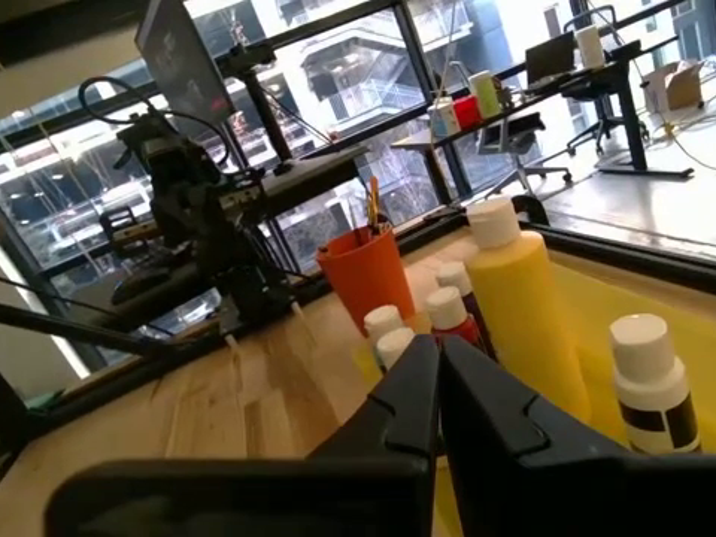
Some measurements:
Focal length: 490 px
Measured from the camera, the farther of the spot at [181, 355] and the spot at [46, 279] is the spot at [46, 279].
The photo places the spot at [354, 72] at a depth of three hundred seventy-one centimetres.
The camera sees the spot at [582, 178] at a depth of three hundred forty-six centimetres.
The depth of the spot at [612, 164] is three hundred thirty-seven centimetres.
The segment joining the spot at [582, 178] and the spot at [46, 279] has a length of three hundred ninety centimetres.
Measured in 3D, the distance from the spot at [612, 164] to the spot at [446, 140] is one hundred seventy-five centimetres.
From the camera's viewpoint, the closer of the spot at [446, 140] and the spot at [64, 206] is the spot at [446, 140].
